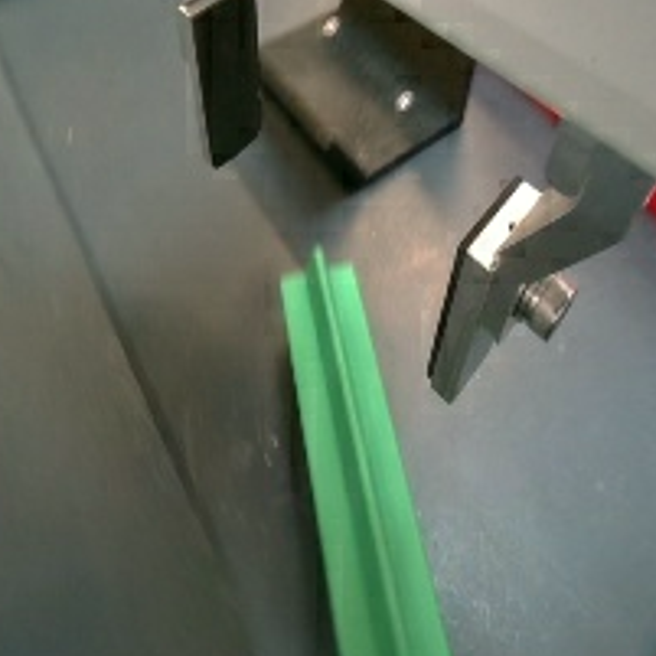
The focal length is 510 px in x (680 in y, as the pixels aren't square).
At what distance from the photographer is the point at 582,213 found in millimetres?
89

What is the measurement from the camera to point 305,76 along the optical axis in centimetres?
32.6

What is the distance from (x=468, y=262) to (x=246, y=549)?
0.131 metres

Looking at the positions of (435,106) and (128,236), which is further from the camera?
(435,106)

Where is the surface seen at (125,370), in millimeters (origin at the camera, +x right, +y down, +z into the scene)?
(-87, 14, 216)

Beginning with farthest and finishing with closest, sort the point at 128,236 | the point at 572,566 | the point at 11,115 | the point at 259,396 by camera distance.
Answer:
1. the point at 11,115
2. the point at 128,236
3. the point at 259,396
4. the point at 572,566

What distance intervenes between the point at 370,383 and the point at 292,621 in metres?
0.073

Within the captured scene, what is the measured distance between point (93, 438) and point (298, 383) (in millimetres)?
78

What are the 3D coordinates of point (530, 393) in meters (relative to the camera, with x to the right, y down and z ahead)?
(0.091, 0.022, 0.232)

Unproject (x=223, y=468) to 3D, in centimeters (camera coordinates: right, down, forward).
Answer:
(-4.4, 4.4, 21.2)

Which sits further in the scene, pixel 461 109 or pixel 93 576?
pixel 461 109

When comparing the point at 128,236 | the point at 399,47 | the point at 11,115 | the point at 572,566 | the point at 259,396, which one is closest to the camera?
the point at 572,566

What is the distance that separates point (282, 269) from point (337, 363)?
7.8 cm

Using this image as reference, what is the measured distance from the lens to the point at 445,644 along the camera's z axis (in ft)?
0.531

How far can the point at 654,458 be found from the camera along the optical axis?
8.63 inches

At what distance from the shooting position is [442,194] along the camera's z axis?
29.1 cm

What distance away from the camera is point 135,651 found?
5.61 inches

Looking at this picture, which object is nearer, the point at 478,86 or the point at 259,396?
the point at 259,396

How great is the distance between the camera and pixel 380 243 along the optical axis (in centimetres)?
27.2

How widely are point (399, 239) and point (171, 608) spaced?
177 millimetres

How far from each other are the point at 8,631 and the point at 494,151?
11.50 inches

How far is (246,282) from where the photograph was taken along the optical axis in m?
0.258

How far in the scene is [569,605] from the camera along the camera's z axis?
0.190 metres
